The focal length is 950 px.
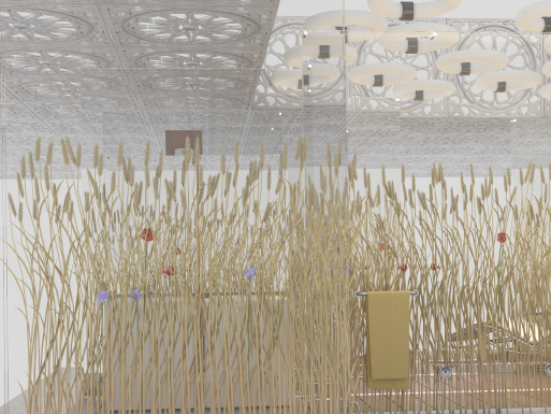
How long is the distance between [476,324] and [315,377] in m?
1.77

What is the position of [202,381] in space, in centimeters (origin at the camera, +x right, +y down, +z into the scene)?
(-38, 92, 498)

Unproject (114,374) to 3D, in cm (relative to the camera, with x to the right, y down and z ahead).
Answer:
(-84, 87, 495)

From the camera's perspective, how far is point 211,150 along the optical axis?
5.07 metres

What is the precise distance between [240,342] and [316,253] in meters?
0.62

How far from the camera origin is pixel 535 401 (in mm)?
6364

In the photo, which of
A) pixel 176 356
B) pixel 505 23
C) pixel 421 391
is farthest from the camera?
pixel 505 23

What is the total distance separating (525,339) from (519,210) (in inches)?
34.5

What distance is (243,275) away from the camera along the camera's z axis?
16.5 ft

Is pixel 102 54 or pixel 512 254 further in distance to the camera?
pixel 512 254

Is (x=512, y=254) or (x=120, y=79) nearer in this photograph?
(x=120, y=79)

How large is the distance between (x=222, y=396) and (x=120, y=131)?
4.88ft

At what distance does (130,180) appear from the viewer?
502 centimetres

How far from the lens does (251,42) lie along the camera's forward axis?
5116 millimetres

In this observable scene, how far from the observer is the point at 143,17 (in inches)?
200

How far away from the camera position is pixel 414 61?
645 centimetres

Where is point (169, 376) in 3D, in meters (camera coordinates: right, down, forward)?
(-0.56, 0.89, 4.97)

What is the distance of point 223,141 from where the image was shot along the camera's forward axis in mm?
5071

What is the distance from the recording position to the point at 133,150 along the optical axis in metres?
5.04

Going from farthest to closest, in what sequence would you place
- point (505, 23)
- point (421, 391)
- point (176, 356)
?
1. point (505, 23)
2. point (421, 391)
3. point (176, 356)

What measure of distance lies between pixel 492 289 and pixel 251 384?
2148 mm

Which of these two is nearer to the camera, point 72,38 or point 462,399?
point 72,38

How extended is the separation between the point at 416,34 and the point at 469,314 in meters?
1.92
